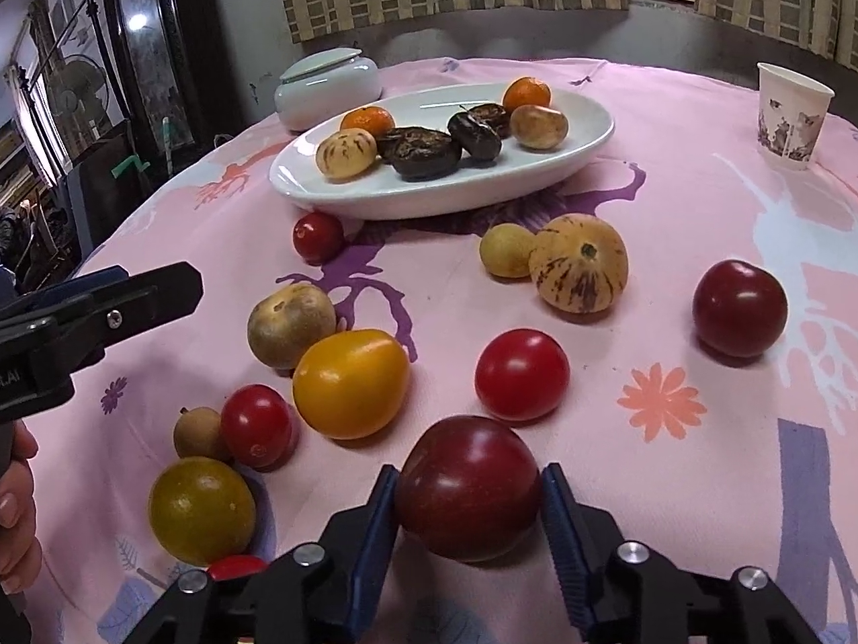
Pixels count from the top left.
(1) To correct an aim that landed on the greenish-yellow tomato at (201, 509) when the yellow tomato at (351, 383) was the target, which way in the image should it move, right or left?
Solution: Right.
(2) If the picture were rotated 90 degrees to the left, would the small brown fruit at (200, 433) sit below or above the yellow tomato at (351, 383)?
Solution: Below.
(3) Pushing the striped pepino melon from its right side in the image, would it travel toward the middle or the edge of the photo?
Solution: The middle.
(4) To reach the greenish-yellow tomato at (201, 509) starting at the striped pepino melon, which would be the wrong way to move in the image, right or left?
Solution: Right.
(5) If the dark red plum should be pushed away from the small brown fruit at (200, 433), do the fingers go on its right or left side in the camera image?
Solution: Left.
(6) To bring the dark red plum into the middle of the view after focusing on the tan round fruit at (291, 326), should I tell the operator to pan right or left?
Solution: Right.
